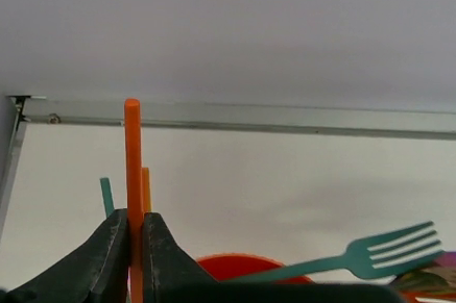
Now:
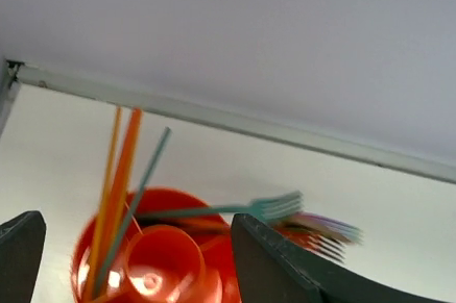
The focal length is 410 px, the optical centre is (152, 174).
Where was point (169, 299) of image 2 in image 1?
out of view
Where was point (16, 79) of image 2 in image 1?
[23, 118]
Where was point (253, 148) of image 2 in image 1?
[337, 150]
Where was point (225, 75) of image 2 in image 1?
[284, 61]
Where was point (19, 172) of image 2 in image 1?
[40, 237]
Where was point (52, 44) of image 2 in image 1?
[54, 68]
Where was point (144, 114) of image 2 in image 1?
[184, 131]
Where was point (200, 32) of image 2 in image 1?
[239, 12]
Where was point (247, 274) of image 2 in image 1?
on the gripper
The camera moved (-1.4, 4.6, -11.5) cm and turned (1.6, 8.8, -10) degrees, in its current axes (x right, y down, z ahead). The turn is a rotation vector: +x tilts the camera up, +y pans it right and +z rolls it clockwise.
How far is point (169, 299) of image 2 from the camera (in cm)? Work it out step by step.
Same point in image 1: out of view, so can't triangulate
Estimated depth ≈ 31.4 cm
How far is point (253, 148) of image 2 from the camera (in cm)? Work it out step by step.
Same point in image 1: (337, 150)
Lens distortion: small
Without the rotation = (337, 150) rotated by (-1.6, -8.8, 10) degrees = (266, 188)
Shift in y = 188 − 148 = 40 px
Pixels from centre = 188 − 174 = 14 px
Depth = (focal length × move down − pixels from centre × move ahead) ÷ shift = (410 × 4.6 − 14 × (-11.5)) ÷ 40 = (1886 − (-161)) ÷ 40 = 2047 ÷ 40 = 51.2 cm
